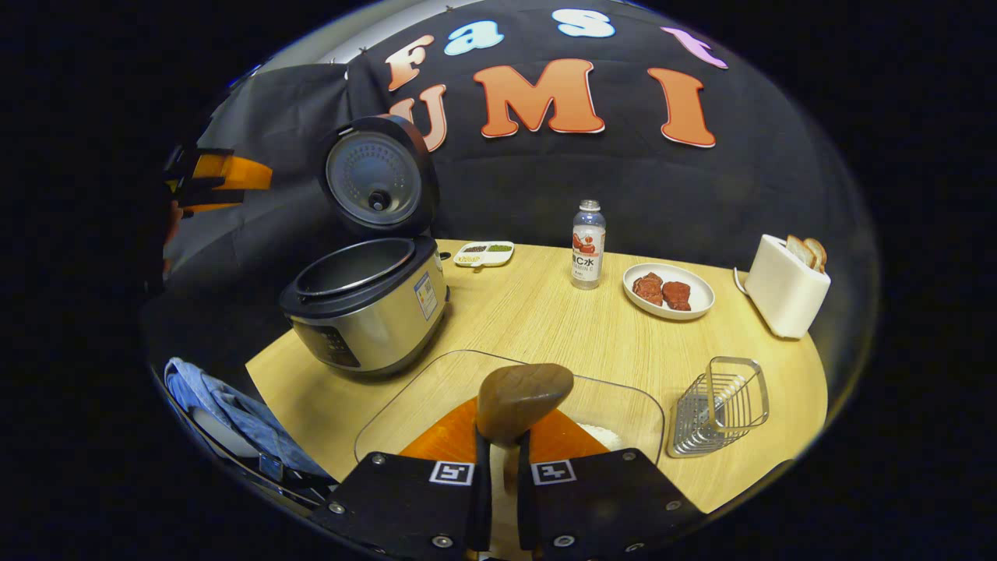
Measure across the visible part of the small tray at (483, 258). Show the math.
Physical span ≈ 16.4 cm
Edges: (454, 255), (513, 252)
Span in pixels = √((513 - 454)² + (255 - 252)²) = 59 px
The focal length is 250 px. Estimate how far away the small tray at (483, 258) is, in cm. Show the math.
Distance = focal length · physical span / span in pixels = 250 · 16.4 / 59 = 69.5 cm
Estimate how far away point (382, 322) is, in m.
0.26
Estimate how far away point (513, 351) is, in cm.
35.0
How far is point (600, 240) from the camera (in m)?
0.45
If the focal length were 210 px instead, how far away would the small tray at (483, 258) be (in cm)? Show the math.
Distance = focal length · physical span / span in pixels = 210 · 16.4 / 59 = 58.4 cm
